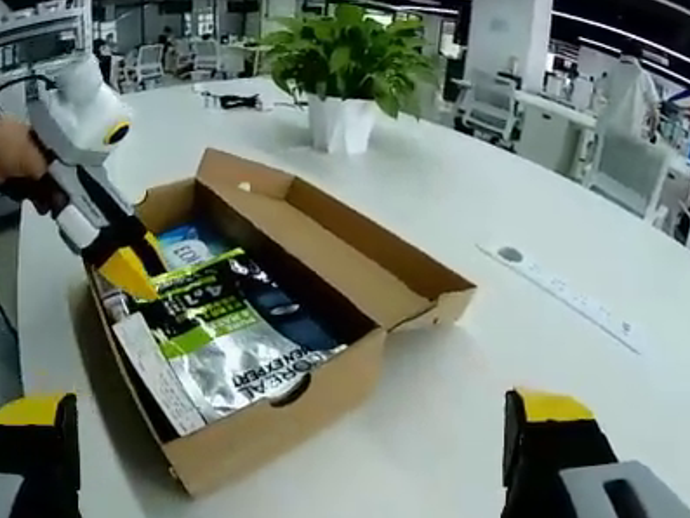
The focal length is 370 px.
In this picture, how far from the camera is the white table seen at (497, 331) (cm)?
37.7
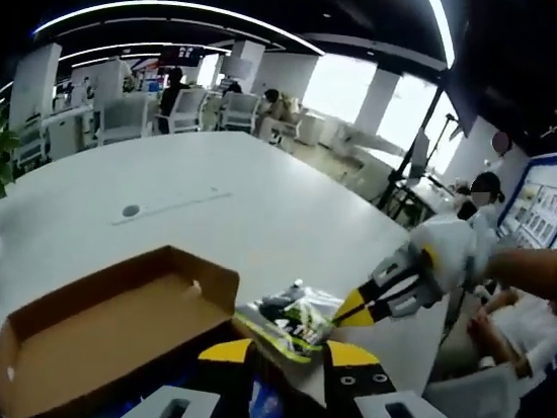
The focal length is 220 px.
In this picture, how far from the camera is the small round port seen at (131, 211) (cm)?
37.6
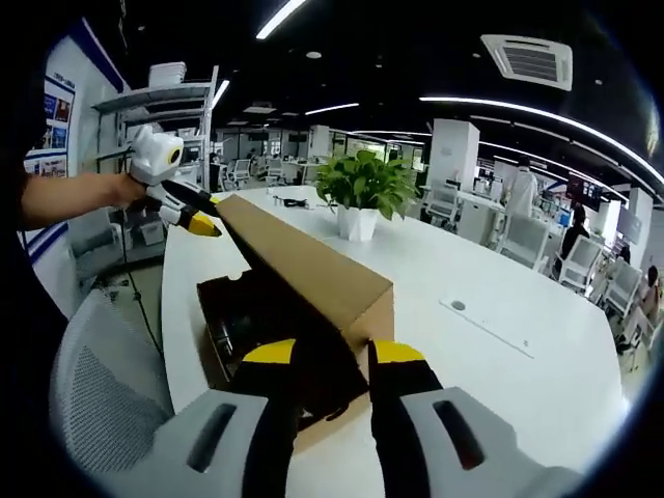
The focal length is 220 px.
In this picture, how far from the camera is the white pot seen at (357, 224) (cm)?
76.3
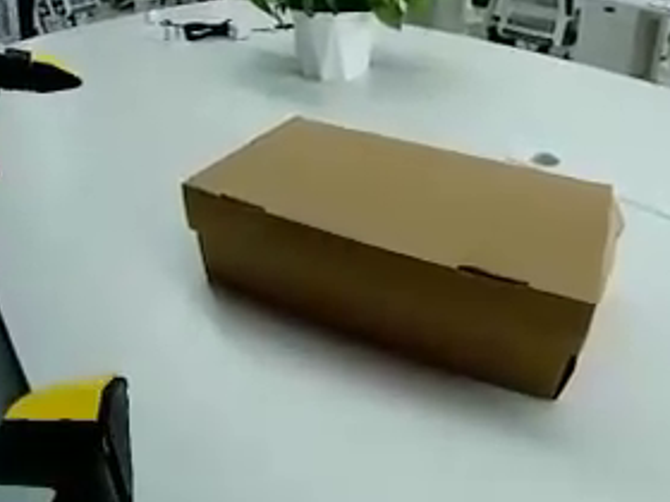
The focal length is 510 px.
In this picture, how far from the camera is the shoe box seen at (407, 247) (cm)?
30.5
